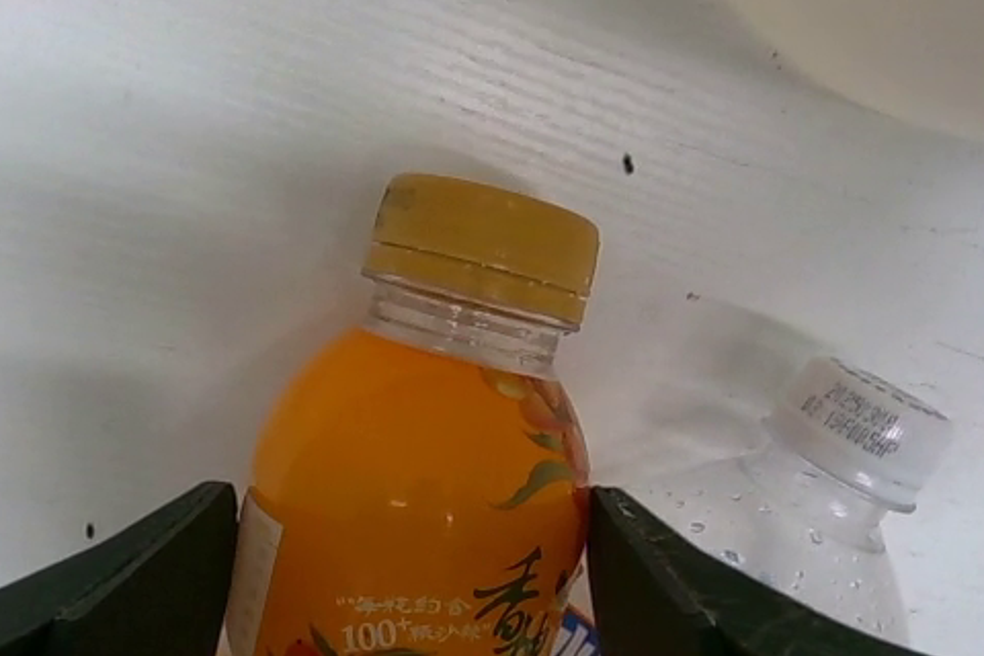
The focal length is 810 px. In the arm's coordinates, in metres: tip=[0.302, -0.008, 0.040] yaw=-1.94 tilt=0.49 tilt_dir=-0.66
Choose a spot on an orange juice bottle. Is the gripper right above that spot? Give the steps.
Orange juice bottle: pixel (415, 519)
Going straight down, the gripper lands at: (408, 504)
Gap right in the image ≈ -0.002 m
Gap up in the image ≈ 0.012 m
Image right, in the arm's axes = (cos(yaw), sin(yaw)) = (cos(-1.94), sin(-1.94)) = (-0.361, -0.933)
Image up, in the arm's axes = (-sin(yaw), cos(yaw)) = (0.933, -0.361)
Move = gap right × image right + gap up × image up = -0.002 × (-0.361, -0.933) + 0.012 × (0.933, -0.361) = (0.012, -0.002) m
Goal = tip + move = (0.302, -0.008) + (0.012, -0.002) = (0.314, -0.010) m
Length of the move = √(0.012² + (-0.002)²) = 0.012 m
Lined up (within 0.02 m)? 0.012 < 0.02, so yes
